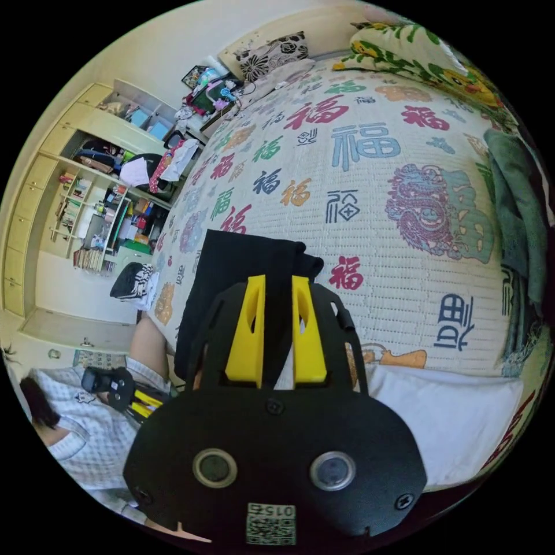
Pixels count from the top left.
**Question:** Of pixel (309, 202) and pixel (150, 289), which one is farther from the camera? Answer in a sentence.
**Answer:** Of the pair pixel (150, 289) and pixel (309, 202), the one farther out is pixel (150, 289).

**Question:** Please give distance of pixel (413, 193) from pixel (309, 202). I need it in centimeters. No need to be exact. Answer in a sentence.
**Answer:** A string stretched from pixel (413, 193) to pixel (309, 202) would measure 16 cm.

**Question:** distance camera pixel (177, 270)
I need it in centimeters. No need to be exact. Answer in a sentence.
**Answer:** The distance between the lens and pixel (177, 270) is 48 cm.

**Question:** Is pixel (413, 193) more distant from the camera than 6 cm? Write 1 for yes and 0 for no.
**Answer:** 1

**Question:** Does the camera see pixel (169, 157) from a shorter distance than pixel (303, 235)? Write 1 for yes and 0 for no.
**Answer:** 0

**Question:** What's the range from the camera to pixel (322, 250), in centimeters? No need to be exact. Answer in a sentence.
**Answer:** The range from the camera to pixel (322, 250) is 22 cm.

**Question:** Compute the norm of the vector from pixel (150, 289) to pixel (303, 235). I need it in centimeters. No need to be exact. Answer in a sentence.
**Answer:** Pixel (150, 289) and pixel (303, 235) are 70 cm apart.

